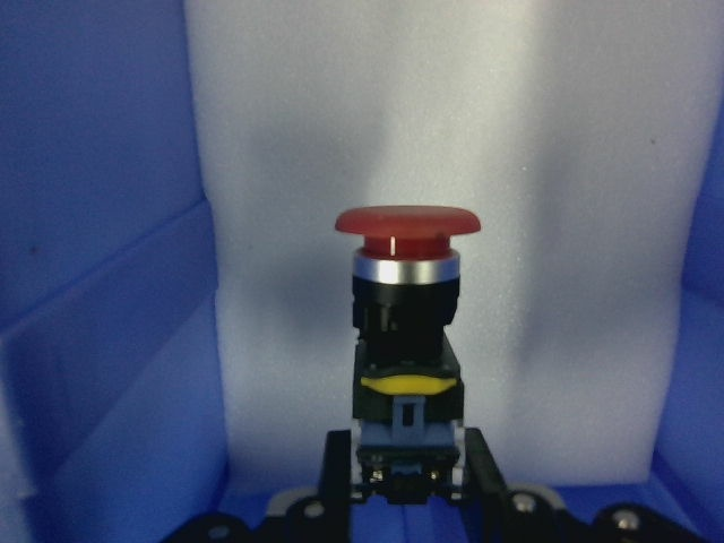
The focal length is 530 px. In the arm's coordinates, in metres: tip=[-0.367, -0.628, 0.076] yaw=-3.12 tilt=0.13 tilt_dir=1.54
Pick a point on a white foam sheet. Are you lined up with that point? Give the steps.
White foam sheet: pixel (557, 119)
Where the gripper would land: (403, 460)
Gap right in the picture: about 0.054 m
Gap up in the picture: about 0.100 m
Picture right, in the arm's axes = (cos(yaw), sin(yaw)) = (cos(-3.12), sin(-3.12)) = (-1.000, -0.022)
Picture up, in the arm's axes = (-sin(yaw), cos(yaw)) = (0.022, -1.000)
Move = gap right * picture right + gap up * picture up = 0.054 * (-1.000, -0.022) + 0.100 * (0.022, -1.000) = (-0.052, -0.101) m
Target = tip + move = (-0.367, -0.628) + (-0.052, -0.101) = (-0.419, -0.729) m
Distance to move = sqrt((-0.052)^2 + (-0.101)^2) = 0.114 m
Lined up (within 0.02 m)? 0.114 >= 0.02, so no
